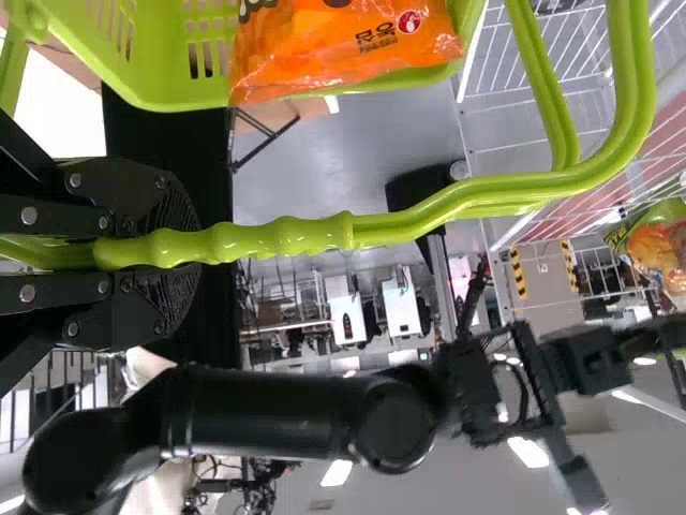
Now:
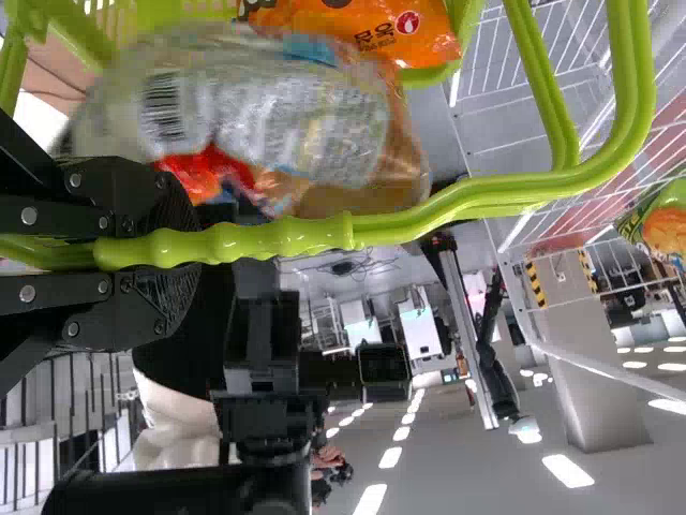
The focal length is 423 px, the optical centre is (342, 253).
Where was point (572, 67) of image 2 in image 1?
[580, 74]
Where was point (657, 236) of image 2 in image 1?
[641, 251]
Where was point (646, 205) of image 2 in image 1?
[634, 220]
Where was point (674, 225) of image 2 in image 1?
[658, 243]
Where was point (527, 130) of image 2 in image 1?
[531, 134]
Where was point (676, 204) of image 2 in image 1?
[662, 222]
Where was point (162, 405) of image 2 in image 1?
[148, 369]
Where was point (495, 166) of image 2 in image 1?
[495, 166]
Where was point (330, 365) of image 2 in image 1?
moved
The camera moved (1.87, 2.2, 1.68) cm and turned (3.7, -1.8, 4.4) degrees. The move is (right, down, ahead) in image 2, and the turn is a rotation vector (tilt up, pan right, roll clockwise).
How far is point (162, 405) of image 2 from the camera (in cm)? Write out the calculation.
Match in image 1: (148, 369)
Lens distortion: small
Without the rotation = (148, 369) rotated by (-3.7, 1.8, -4.4) degrees = (170, 411)
Disparity in x = 170 − 162 = 8 px, too small to triangulate
Estimated depth ≈ 116.4 cm
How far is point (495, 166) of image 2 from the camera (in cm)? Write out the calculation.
Match in image 1: (495, 166)
Lens distortion: small
Without the rotation = (495, 166) rotated by (-3.7, 1.8, -4.4) degrees = (502, 181)
Disparity in y = 181 − 166 = 15 px
Pixels from centre = 181 − 253 = -72 px
Depth = (focal length × move down − pixels from centre × move ahead) ÷ disparity = (423 × 2.2 − (-72) × 1.68) ÷ 15 = (930.6 − (-120.96)) ÷ 15 = 1051.56 ÷ 15 = 70.1 cm
